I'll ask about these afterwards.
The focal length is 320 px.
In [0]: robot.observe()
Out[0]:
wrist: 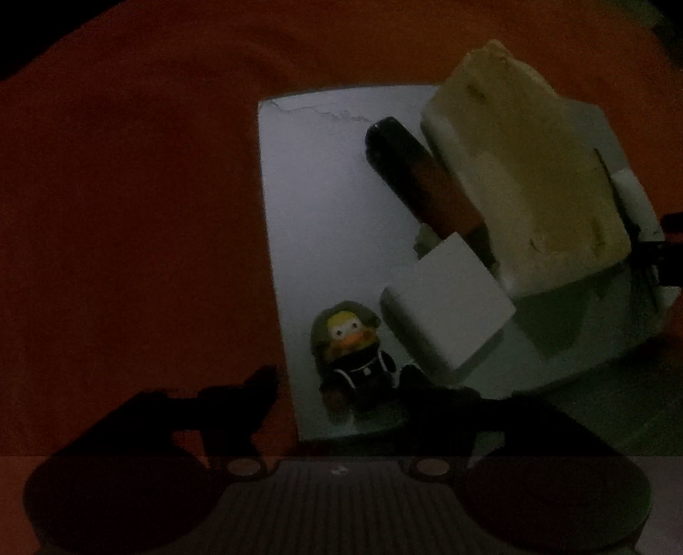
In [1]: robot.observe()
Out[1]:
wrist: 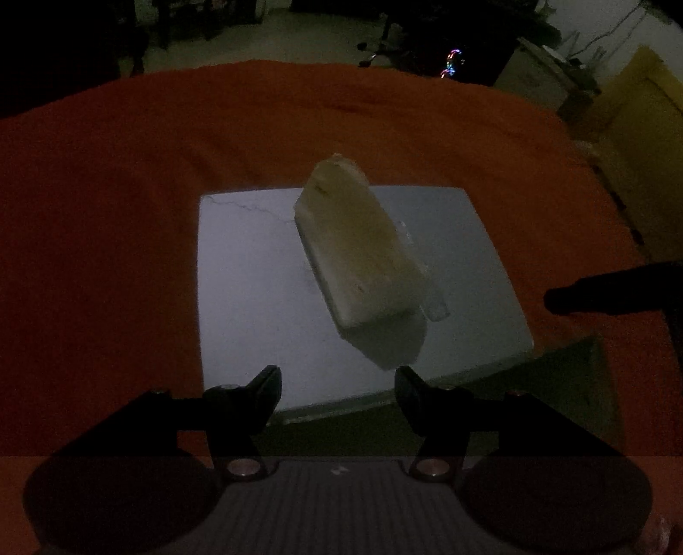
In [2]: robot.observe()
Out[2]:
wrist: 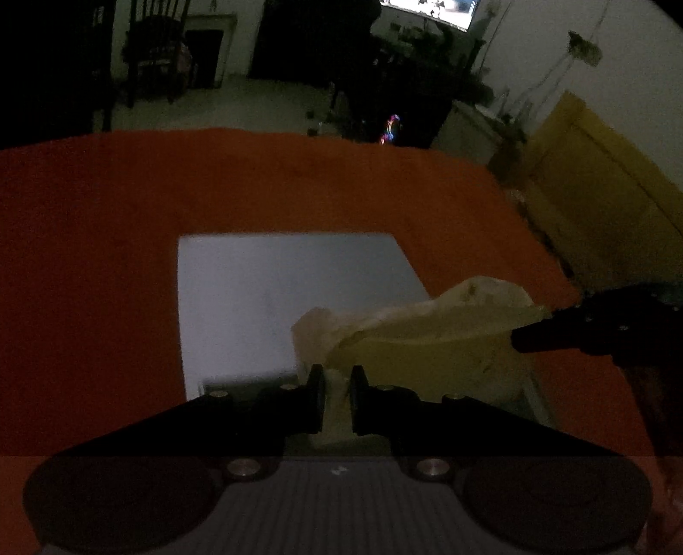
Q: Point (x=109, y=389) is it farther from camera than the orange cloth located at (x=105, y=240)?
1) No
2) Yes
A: 1) No
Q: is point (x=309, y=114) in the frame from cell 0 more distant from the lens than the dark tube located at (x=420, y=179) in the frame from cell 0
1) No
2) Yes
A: 2) Yes
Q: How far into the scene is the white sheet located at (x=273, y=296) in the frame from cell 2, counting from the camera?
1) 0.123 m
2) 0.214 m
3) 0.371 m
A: 3) 0.371 m
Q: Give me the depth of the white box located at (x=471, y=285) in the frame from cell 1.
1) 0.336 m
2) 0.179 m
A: 1) 0.336 m
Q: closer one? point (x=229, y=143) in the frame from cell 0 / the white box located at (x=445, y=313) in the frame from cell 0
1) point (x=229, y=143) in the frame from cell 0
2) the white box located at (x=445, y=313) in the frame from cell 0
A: 2) the white box located at (x=445, y=313) in the frame from cell 0
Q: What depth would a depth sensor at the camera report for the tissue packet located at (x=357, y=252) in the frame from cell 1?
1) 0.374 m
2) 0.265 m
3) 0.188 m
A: 2) 0.265 m
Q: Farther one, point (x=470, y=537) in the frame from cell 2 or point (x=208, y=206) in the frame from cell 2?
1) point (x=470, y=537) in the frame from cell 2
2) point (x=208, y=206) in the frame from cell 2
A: 2) point (x=208, y=206) in the frame from cell 2
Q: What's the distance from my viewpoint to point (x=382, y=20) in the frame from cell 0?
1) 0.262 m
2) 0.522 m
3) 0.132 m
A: 1) 0.262 m
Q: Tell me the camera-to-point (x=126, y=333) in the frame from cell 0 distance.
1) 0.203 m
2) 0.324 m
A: 1) 0.203 m
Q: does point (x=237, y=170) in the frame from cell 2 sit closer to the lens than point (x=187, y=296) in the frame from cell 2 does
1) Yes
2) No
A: 2) No
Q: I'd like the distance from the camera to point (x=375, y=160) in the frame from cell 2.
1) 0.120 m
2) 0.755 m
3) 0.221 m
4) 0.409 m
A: 2) 0.755 m
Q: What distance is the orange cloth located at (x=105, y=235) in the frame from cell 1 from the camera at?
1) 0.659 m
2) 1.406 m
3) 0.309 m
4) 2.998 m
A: 3) 0.309 m
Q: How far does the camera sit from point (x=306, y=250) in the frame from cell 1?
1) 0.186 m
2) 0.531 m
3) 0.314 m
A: 3) 0.314 m
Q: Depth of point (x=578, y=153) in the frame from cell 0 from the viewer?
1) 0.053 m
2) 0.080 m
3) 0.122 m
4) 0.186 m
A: 3) 0.122 m
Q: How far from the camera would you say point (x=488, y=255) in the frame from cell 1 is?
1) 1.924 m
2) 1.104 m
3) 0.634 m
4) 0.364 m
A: 4) 0.364 m
